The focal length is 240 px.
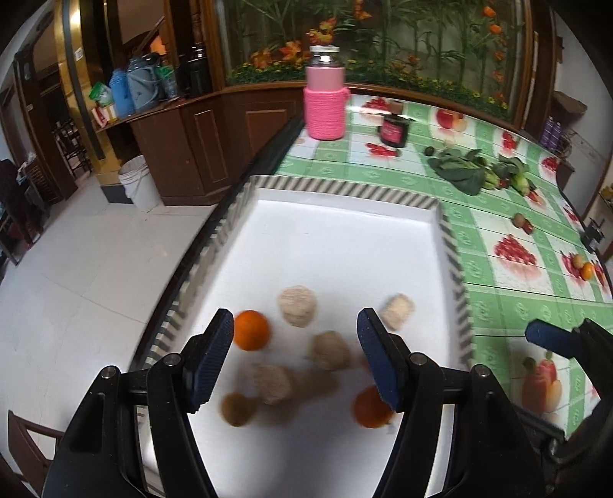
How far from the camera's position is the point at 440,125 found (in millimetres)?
440

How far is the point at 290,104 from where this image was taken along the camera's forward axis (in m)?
1.084

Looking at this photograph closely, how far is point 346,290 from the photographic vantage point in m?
0.203

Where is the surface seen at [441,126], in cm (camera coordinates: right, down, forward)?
(36.2, -30.8, 44.0)

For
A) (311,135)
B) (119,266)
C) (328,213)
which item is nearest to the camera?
(328,213)

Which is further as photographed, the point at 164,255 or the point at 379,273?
the point at 164,255

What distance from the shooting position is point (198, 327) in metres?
0.183

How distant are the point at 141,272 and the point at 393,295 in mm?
1401

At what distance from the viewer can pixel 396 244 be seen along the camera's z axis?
0.235 m

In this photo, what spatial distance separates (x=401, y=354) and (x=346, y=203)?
213 millimetres

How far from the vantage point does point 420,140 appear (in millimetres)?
433

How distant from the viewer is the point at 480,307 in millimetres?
179

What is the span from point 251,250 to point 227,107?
4.136ft

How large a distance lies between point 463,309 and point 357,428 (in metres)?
0.121

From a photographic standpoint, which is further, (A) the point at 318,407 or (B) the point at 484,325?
(B) the point at 484,325

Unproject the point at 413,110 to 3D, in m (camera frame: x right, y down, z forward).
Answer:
(0.286, -0.341, 0.446)

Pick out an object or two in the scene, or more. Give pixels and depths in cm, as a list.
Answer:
- blurred round orange fruits (251, 330): 16.1 cm
- white striped-rim tray (345, 245): 23.8 cm

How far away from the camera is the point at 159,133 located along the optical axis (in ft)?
3.663
